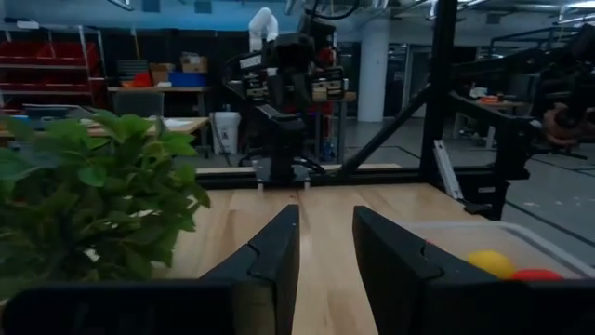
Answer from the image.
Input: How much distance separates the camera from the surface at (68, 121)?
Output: 30.3 cm
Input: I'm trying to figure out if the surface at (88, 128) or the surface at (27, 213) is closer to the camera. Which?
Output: the surface at (27, 213)
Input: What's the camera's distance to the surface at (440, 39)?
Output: 66.7 cm
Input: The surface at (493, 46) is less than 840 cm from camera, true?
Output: yes
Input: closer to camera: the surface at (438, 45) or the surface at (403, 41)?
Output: the surface at (438, 45)
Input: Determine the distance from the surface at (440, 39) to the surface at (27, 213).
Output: 75.8 cm
